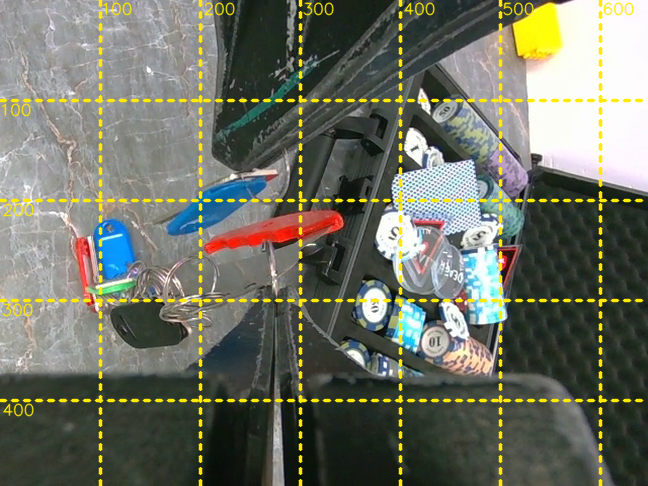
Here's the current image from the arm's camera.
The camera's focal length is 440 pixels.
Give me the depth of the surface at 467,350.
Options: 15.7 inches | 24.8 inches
15.7 inches
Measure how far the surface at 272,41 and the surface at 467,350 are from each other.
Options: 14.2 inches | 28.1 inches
14.2 inches
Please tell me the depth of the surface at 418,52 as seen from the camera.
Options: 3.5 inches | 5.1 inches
3.5 inches
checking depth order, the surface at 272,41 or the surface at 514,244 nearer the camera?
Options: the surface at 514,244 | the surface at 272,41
the surface at 272,41
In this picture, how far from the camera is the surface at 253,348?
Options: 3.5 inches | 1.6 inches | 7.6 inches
3.5 inches
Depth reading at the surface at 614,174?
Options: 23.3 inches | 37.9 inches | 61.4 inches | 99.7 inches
23.3 inches
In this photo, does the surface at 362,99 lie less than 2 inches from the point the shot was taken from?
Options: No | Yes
No
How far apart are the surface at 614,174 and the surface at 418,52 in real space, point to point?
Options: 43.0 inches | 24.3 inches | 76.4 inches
24.3 inches
